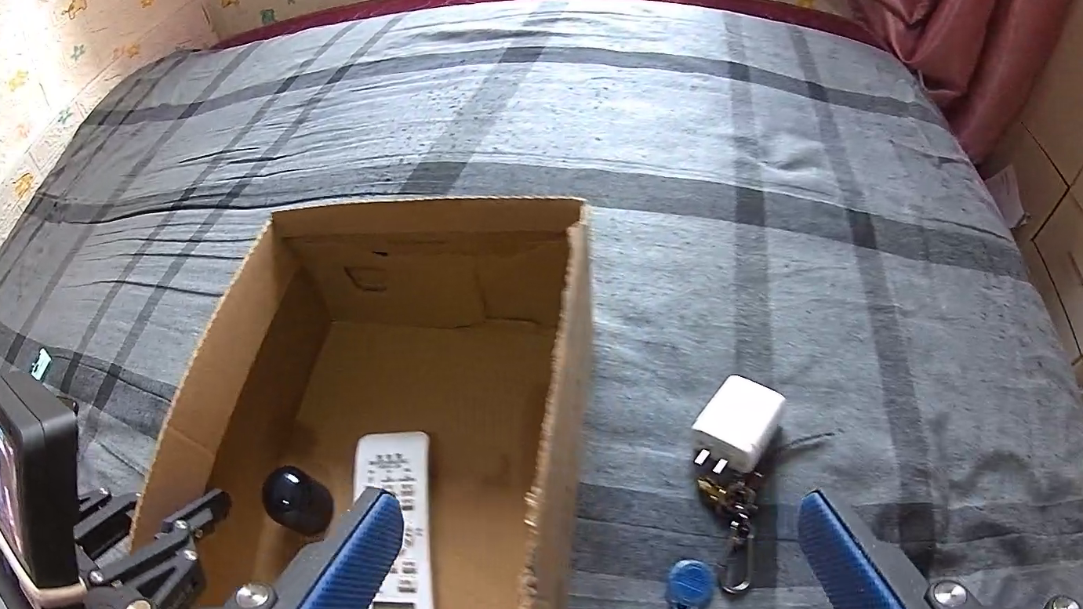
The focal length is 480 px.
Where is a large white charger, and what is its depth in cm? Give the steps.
Pixel: (737, 421)
Opposite edges: (708, 402), (771, 440)
Span in the image = √((771 - 708)² + (440 - 402)²) = 74 px
Real span ≈ 4.5 cm
Distance = focal length · real span / span in the image = 480 · 4.5 / 74 = 29.2 cm
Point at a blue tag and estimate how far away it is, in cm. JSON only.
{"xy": [686, 584], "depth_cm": 24.5}
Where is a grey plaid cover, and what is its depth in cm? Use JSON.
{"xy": [691, 161], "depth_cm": 45.6}
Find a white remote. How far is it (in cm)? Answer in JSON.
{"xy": [419, 553], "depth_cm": 23.5}
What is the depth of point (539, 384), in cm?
31.8
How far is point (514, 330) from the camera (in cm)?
33.7
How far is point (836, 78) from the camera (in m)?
0.588
